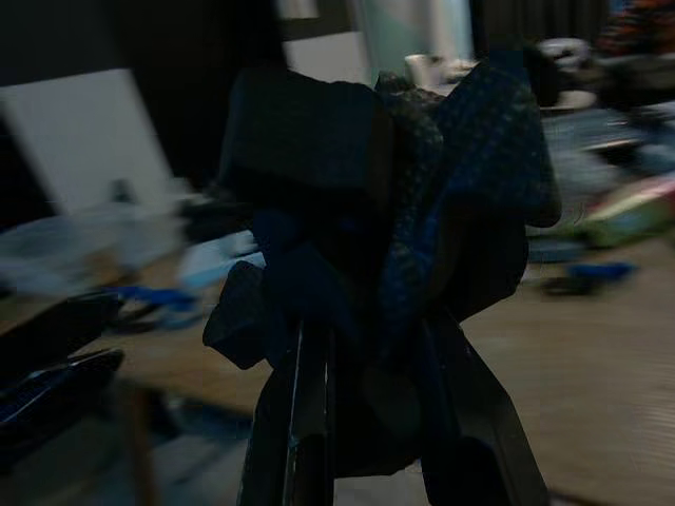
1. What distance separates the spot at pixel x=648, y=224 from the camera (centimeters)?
42.1 centimeters
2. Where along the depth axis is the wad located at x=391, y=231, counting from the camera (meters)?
0.079 meters
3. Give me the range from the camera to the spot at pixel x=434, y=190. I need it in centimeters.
7.8 centimeters
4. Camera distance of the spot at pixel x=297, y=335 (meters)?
0.080 meters
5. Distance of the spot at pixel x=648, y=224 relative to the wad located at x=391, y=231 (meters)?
0.454 meters
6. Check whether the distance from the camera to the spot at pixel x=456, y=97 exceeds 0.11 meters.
nope
